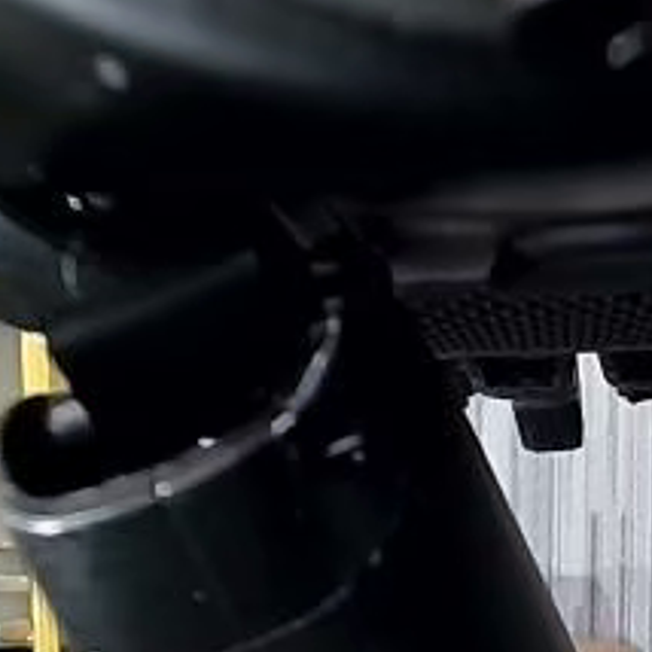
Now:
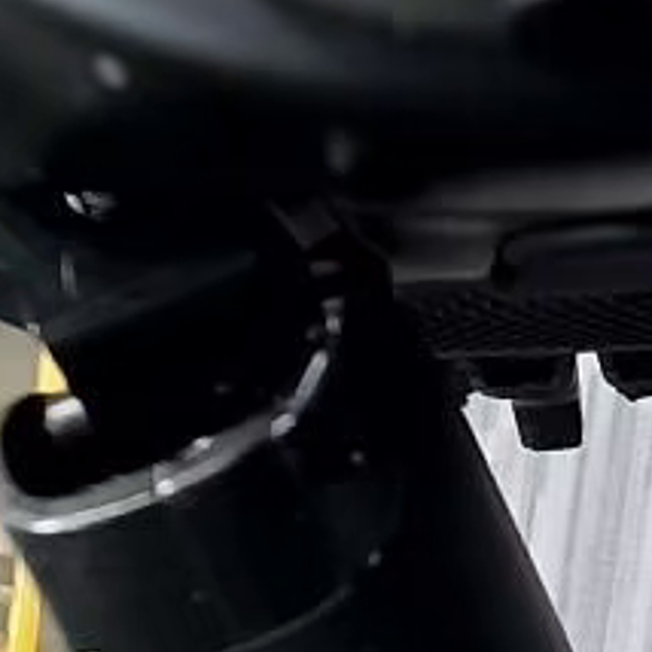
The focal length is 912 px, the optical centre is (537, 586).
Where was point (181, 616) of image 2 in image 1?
on the gripper
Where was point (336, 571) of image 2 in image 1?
on the gripper
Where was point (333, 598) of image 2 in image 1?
on the gripper
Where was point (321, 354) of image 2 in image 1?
on the gripper
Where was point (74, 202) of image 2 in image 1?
on the gripper
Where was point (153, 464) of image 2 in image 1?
on the gripper
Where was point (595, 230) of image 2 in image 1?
on the gripper
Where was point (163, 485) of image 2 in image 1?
on the gripper
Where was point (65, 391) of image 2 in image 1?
on the gripper
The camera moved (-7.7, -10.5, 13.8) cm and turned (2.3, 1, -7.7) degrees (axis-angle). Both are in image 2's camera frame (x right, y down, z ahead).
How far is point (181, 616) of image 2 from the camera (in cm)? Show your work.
Match in image 1: it moves with the camera, so can't triangulate
Depth ≈ 6.1 cm
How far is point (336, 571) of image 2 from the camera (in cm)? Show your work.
Match in image 1: it moves with the camera, so can't triangulate
Depth ≈ 6.2 cm
